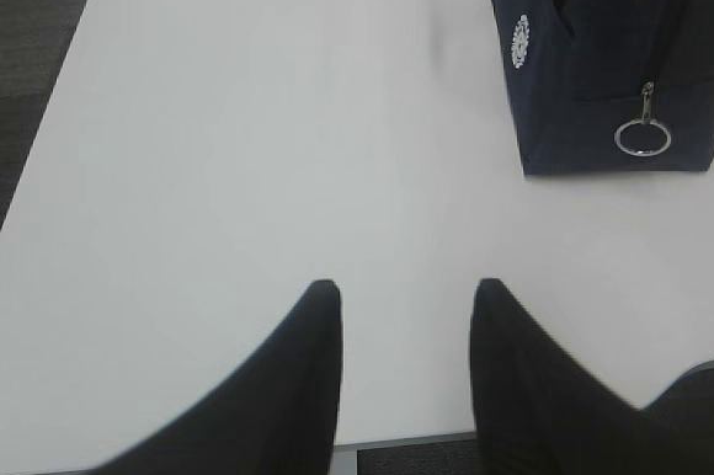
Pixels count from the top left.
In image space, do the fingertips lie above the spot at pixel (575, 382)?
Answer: Yes.
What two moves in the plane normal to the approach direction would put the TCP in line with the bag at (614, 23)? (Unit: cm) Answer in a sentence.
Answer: To center the bag at (614, 23) on the tool axis, the gripper moves 9.3 cm to the right and 3.7 cm up.
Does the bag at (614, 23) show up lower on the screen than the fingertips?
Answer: No.
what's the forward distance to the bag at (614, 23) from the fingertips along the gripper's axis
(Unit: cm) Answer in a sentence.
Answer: The along-axis distance from the fingertips to the bag at (614, 23) works out to 17.6 cm.
